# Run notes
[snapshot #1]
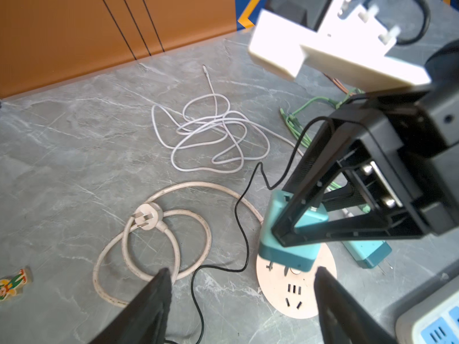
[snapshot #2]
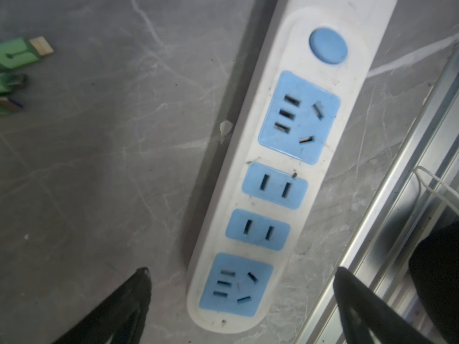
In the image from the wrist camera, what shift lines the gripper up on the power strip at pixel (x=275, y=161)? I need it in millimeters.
right by 18mm, then up by 47mm
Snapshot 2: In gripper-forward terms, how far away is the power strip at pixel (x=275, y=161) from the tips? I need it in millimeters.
about 28mm
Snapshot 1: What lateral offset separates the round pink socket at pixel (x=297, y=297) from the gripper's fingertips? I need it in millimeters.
right by 66mm
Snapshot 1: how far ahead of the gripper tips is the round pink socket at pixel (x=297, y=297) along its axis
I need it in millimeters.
about 79mm
